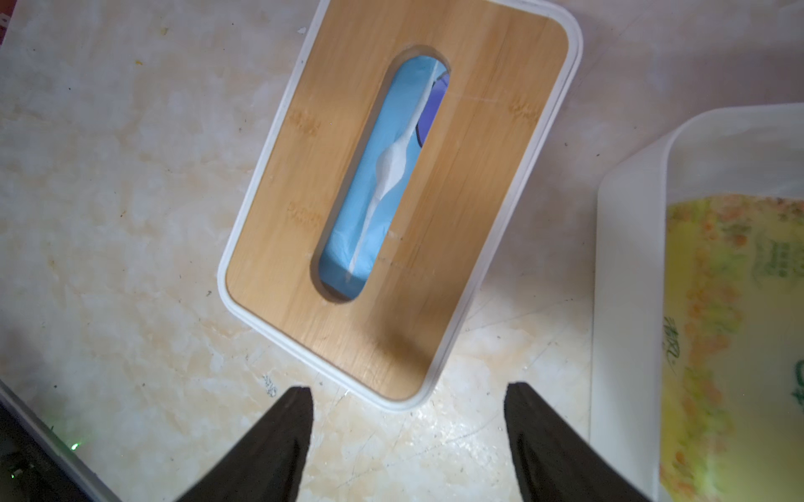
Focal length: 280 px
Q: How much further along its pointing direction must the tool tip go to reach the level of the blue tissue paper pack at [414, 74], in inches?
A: 3.7 inches
